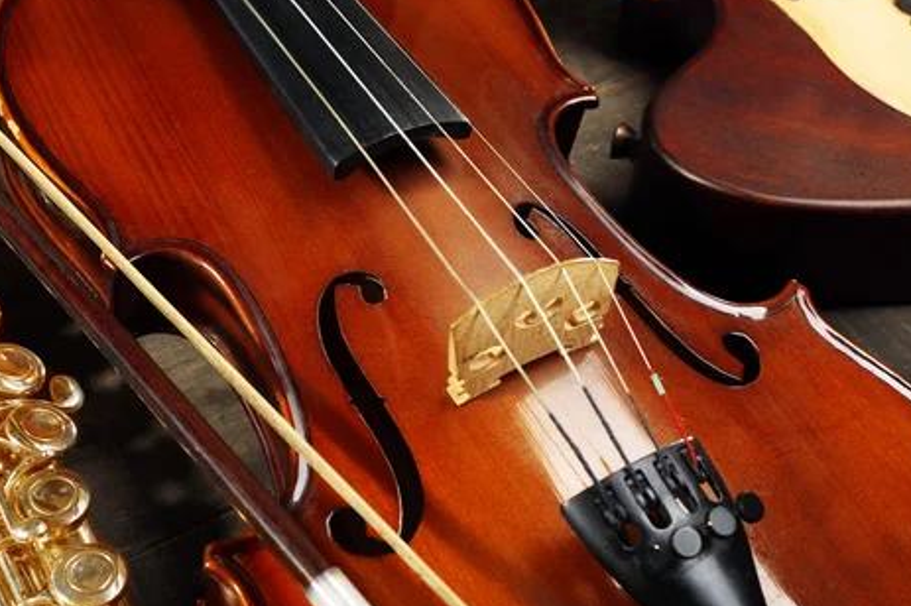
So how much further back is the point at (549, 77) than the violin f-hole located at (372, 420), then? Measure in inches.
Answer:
~3.5 inches
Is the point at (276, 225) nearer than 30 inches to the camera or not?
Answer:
Yep
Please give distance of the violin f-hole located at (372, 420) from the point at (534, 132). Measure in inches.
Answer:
~4.3 inches
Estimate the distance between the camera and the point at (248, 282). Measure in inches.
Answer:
~17.3 inches
